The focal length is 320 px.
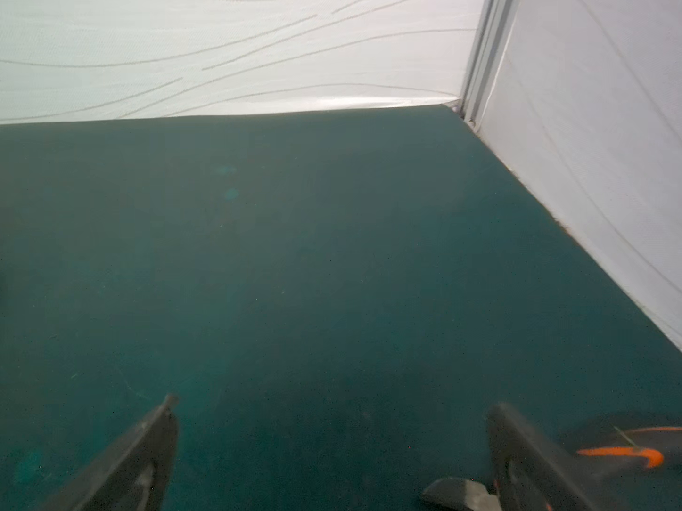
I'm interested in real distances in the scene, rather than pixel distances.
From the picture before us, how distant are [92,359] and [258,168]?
21.8 cm

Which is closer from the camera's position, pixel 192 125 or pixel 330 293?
pixel 330 293

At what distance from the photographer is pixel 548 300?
0.785ft

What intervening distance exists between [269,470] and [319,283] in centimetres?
11.5

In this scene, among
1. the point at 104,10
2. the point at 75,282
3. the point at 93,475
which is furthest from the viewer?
the point at 104,10

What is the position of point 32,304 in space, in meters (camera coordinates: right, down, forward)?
(-0.218, 0.032, 0.219)

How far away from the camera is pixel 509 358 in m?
0.208

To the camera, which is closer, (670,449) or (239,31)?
(670,449)

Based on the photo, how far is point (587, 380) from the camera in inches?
7.90

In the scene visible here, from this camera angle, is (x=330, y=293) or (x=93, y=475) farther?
(x=330, y=293)

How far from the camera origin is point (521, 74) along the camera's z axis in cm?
40.4

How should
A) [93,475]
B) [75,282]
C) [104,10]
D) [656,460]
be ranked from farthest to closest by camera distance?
[104,10] > [75,282] > [656,460] > [93,475]

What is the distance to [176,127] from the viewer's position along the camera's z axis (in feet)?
1.302

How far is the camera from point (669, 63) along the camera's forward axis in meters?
0.250

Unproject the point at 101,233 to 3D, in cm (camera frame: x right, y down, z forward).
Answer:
(-20.8, -1.8, 26.7)

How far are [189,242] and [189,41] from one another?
272 mm

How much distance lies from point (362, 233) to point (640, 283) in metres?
0.254

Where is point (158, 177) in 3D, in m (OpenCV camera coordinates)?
(-0.192, -0.077, 0.324)

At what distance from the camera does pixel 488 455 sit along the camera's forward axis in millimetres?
172

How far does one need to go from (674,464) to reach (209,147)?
0.433m

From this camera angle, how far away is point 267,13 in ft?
1.222

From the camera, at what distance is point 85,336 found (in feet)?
0.672

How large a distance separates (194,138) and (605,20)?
0.438 meters
